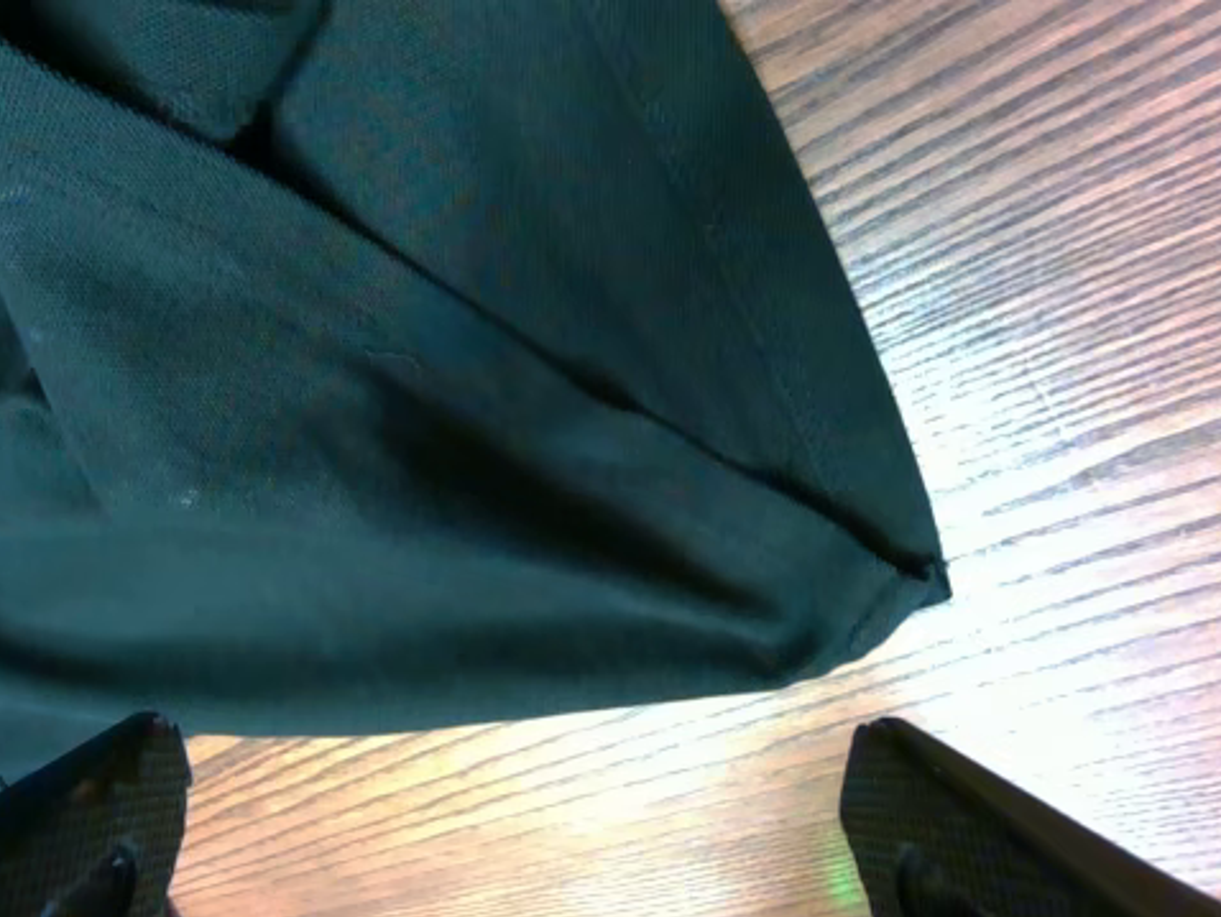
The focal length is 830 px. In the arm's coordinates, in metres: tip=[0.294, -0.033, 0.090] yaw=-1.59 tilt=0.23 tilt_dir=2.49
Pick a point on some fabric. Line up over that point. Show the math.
Fabric: pixel (297, 394)
Spot straight below the gripper: (580, 355)
Gap right in the image ≈ -0.062 m
Gap up in the image ≈ -0.012 m
Image right, in the arm's axes = (cos(yaw), sin(yaw)) = (cos(-1.59), sin(-1.59)) = (-0.019, -1.000)
Image up, in the arm's axes = (-sin(yaw), cos(yaw)) = (1.000, -0.019)
Move = gap right × image right + gap up × image up = -0.062 × (-0.019, -1.000) + (-0.012) × (1.000, -0.019) = (-0.011, 0.062) m
Goal = tip + move = (0.294, -0.033) + (-0.011, 0.062) = (0.283, 0.029) m
Length of the move = √((-0.011)² + 0.062²) = 0.063 m
Lined up already (within 0.02 m)? 0.063 ≥ 0.02, so no
